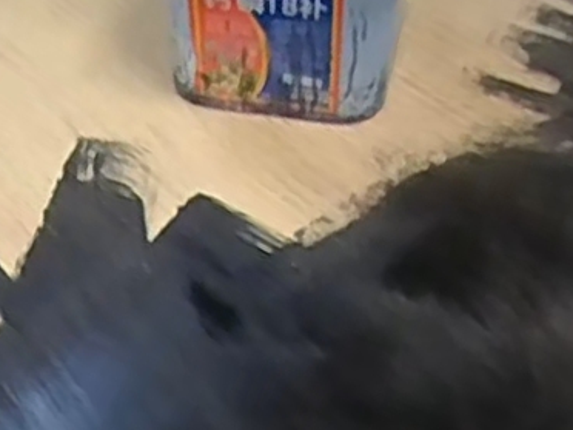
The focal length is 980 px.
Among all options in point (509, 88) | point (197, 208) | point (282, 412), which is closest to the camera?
point (282, 412)

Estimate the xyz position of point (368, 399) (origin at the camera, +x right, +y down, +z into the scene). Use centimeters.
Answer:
(4.8, 10.9, 59.9)

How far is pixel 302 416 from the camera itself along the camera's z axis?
1.935 ft

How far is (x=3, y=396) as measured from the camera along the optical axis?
60.1cm

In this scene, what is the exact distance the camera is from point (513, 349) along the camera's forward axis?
635mm

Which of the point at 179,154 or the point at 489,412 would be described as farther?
the point at 179,154

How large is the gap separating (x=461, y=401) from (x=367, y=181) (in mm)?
190

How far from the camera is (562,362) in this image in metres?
0.629

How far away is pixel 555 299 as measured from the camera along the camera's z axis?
0.662 m

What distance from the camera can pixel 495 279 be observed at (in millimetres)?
673

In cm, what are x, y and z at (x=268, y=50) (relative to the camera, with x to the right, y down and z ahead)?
(-1.3, -12.2, 72.2)

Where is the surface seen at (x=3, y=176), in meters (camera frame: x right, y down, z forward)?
(-0.212, -0.028, 0.722)

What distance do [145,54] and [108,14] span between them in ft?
0.214

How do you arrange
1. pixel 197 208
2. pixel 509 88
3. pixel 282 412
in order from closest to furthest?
pixel 282 412
pixel 197 208
pixel 509 88

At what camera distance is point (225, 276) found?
0.663 m

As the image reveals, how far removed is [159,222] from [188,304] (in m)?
0.077

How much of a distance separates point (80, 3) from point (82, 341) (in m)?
0.357

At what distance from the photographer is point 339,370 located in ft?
2.012

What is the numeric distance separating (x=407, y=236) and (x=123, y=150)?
8.84 inches

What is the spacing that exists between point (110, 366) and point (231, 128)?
226 mm

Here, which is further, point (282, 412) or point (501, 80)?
point (501, 80)

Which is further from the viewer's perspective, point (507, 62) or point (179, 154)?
point (507, 62)

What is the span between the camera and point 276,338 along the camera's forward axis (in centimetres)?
63.2
